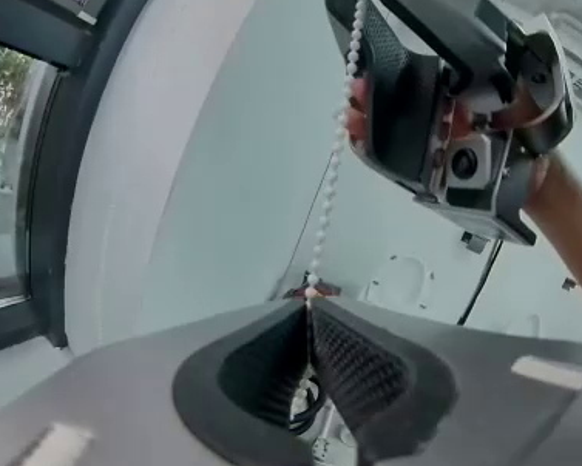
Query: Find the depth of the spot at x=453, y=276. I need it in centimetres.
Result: 152.0 cm.
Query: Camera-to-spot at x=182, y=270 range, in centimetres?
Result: 35.6 cm.
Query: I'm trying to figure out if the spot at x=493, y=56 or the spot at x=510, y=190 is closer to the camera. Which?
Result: The spot at x=493, y=56.
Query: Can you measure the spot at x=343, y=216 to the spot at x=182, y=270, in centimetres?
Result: 142.8 cm.
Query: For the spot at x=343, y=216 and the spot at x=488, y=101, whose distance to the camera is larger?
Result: The spot at x=343, y=216.
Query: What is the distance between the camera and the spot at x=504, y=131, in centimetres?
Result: 8.9 cm.
